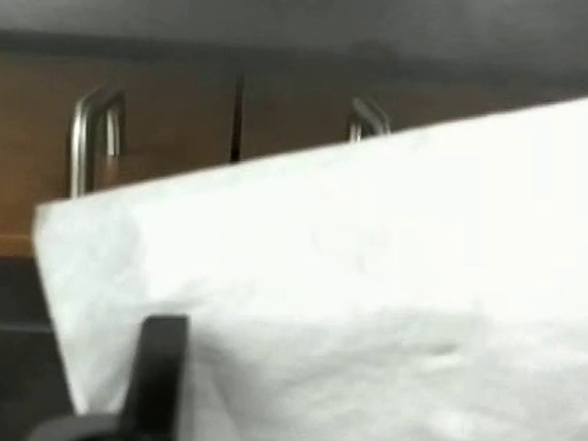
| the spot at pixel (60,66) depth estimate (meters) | 0.80 |
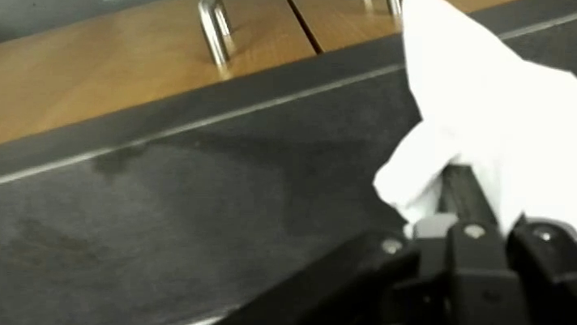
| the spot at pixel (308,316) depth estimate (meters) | 0.10 |
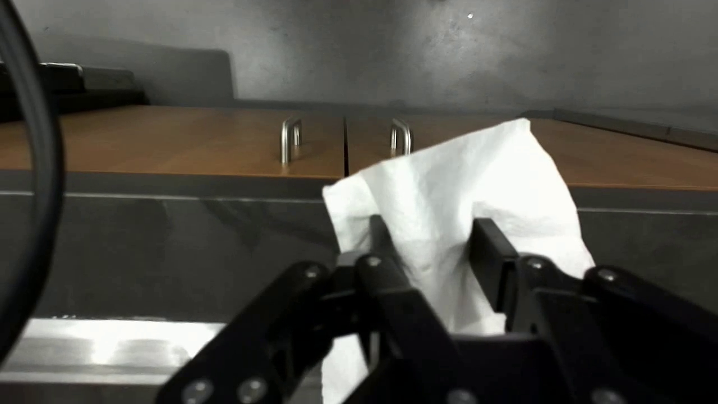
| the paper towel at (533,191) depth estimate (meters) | 0.17 |
